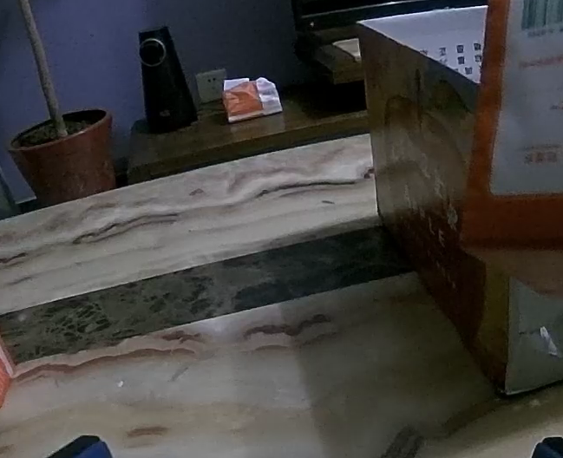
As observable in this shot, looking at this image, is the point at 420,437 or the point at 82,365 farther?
the point at 82,365

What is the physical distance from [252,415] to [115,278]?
28.1cm

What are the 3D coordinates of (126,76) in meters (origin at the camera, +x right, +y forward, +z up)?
(-0.416, 1.667, 0.412)

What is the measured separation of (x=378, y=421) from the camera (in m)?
0.417

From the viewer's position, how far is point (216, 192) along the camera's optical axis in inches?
32.54

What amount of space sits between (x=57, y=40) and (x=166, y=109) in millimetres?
380

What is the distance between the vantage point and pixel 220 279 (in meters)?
0.622

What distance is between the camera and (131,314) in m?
0.597

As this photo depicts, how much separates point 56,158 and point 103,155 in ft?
0.371

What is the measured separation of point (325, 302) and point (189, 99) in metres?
1.132

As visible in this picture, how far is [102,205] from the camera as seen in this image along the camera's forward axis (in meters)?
0.860

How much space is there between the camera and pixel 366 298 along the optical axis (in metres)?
0.550

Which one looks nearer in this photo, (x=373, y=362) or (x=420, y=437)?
(x=420, y=437)

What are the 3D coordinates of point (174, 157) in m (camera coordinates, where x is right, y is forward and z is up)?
(-0.232, 1.389, 0.157)

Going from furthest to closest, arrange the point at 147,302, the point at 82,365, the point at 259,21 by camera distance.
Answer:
the point at 259,21 → the point at 147,302 → the point at 82,365

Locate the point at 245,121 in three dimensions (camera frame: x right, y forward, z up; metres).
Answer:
(-0.087, 1.510, 0.253)

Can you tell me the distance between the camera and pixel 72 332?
58.3cm

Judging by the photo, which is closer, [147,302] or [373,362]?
[373,362]

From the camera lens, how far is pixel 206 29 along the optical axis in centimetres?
165.8

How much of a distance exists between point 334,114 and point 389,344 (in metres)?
0.992

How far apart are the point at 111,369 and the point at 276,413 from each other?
0.163 metres

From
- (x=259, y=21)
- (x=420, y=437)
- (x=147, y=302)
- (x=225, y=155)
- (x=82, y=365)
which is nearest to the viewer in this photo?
(x=420, y=437)

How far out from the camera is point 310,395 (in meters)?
0.453
